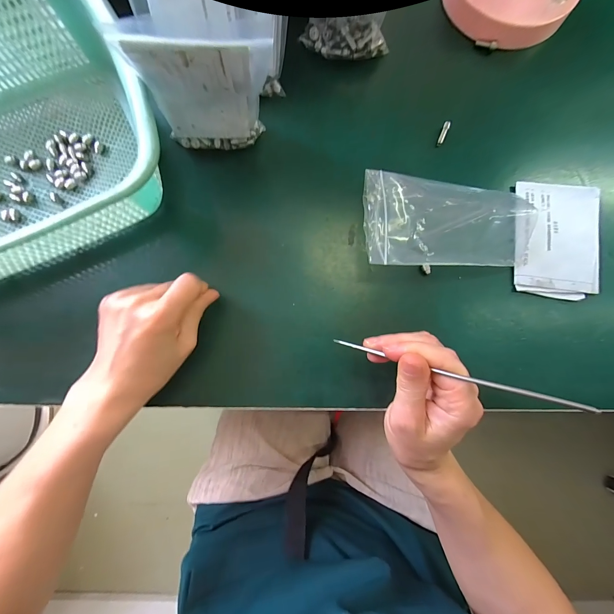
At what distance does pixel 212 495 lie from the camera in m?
0.372

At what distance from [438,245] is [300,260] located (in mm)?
158

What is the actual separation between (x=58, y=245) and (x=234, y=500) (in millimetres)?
338

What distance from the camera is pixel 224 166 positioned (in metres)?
0.305

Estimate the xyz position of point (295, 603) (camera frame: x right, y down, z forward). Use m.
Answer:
(-0.009, 0.225, 0.223)

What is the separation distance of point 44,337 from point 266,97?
1.148 ft

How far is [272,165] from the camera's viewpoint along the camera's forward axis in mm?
309

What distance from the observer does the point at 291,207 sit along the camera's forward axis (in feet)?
1.094

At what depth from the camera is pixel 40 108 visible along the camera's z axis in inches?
11.12

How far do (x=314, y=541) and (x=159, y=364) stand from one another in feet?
0.791

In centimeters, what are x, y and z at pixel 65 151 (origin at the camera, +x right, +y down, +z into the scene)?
(-23.4, -15.1, 27.7)

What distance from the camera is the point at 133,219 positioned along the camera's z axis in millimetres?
252

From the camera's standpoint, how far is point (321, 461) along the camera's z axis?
1.450ft

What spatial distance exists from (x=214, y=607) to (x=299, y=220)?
374mm

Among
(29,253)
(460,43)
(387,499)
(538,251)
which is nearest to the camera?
(29,253)

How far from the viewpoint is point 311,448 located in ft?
1.367

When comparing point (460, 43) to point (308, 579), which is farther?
point (460, 43)

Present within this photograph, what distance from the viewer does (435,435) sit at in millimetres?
192

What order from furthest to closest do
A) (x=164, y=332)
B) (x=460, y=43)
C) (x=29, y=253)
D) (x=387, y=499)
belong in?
(x=387, y=499) > (x=460, y=43) > (x=29, y=253) > (x=164, y=332)

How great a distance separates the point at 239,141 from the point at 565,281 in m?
0.330

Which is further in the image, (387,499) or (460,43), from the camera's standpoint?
(387,499)

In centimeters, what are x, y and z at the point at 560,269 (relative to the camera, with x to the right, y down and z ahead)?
(23.2, -3.5, 26.8)

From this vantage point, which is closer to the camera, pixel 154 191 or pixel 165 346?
pixel 165 346
